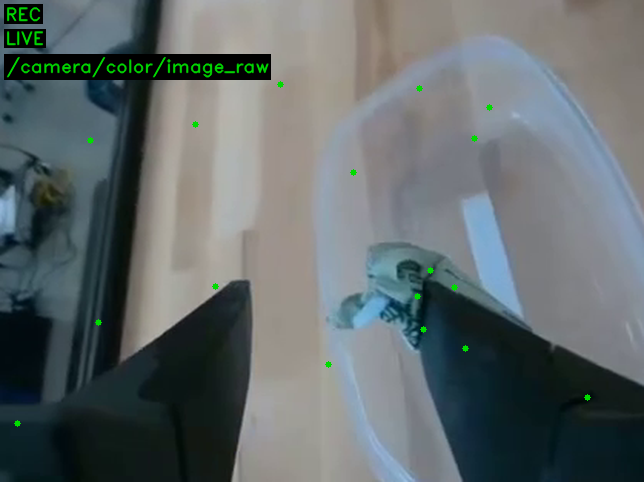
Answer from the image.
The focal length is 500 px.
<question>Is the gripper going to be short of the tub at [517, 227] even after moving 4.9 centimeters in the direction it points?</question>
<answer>Yes.</answer>
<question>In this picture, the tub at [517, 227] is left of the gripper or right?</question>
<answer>Should be right.</answer>
